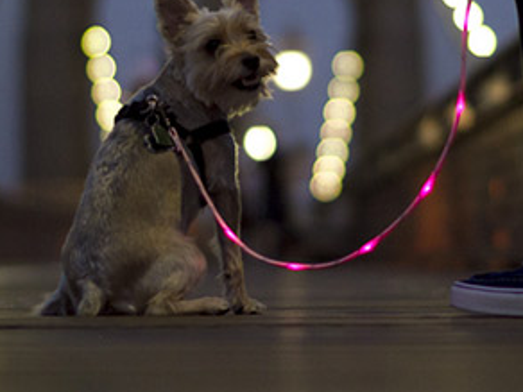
[request] What's your best estimate of how long the leash clip is, in m? Number only.
[reply] 0.07
[request] What's the camera's distance to the leash clip, in m? Number only.
[reply] 2.22
[request] The black dog harness is how far from the camera, in m? Number only.
[reply] 2.23
